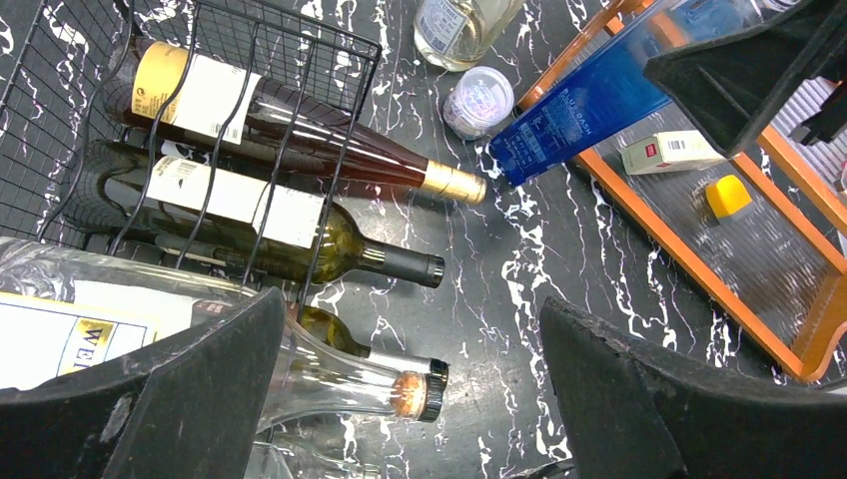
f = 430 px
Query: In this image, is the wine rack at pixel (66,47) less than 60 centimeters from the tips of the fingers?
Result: yes
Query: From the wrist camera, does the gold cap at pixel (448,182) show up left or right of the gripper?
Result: right
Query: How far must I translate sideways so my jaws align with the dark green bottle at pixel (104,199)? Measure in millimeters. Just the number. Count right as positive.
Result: -226
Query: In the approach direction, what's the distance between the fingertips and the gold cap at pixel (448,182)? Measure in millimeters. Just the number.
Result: 219
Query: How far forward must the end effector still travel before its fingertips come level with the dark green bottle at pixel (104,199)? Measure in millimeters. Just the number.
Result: 143
